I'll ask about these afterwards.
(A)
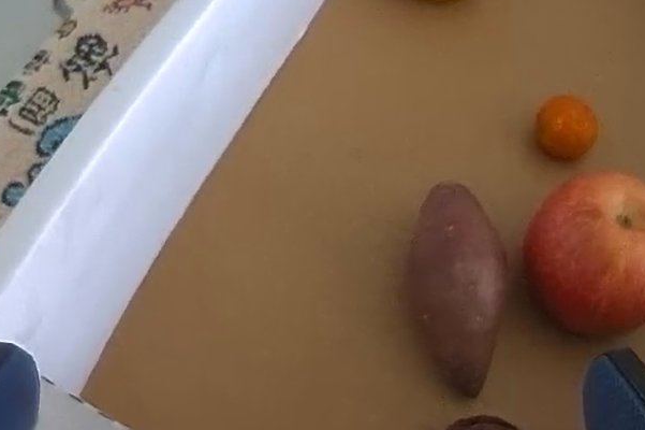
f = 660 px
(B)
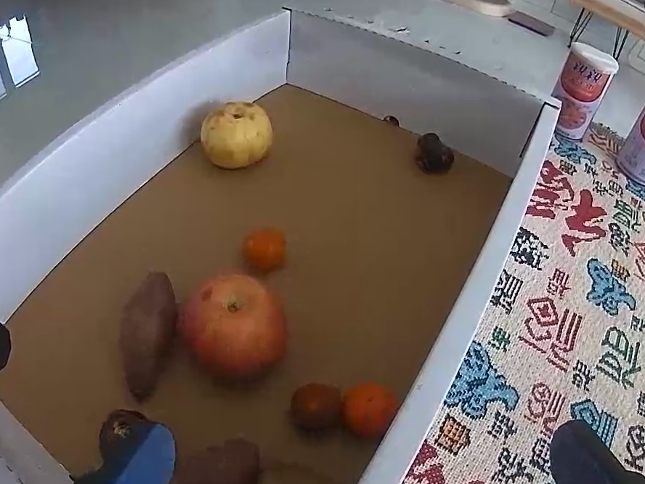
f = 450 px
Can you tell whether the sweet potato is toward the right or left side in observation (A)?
right
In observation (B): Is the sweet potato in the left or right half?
left
